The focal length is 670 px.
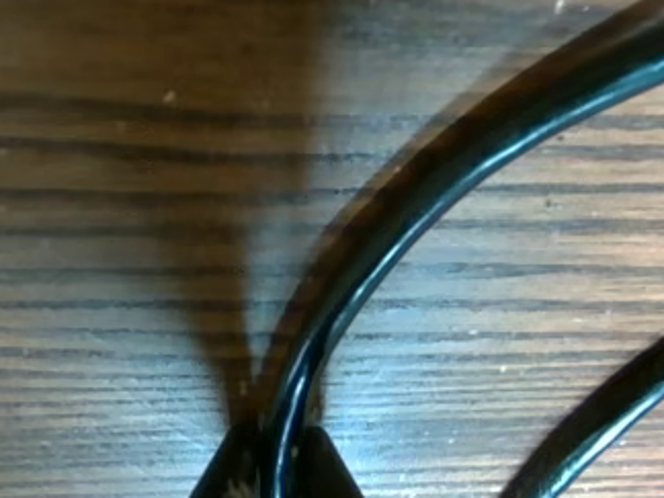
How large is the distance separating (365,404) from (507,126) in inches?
1.82

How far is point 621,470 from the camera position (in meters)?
0.112

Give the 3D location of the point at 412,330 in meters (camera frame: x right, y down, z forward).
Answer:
(0.010, 0.010, 0.084)

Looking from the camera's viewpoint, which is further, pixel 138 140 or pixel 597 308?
pixel 597 308

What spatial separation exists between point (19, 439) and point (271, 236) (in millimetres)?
51

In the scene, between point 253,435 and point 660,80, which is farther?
point 253,435

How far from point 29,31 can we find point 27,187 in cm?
1.7

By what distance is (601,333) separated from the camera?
0.088 metres

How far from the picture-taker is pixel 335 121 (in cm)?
6.3

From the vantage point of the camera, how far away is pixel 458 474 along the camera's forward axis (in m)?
0.108

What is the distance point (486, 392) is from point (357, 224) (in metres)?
0.037

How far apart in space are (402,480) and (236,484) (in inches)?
1.68

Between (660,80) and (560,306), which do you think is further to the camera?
(560,306)

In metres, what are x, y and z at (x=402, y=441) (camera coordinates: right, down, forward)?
(0.010, 0.028, 0.101)

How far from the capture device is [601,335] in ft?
0.290

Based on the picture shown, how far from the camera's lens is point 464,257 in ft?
0.252

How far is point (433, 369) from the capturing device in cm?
9.0

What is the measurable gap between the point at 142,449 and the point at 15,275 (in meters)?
0.037

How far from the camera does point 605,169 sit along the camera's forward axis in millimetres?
70

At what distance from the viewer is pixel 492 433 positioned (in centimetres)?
10.1

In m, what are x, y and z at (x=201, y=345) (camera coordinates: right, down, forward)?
(-0.016, 0.012, 0.082)
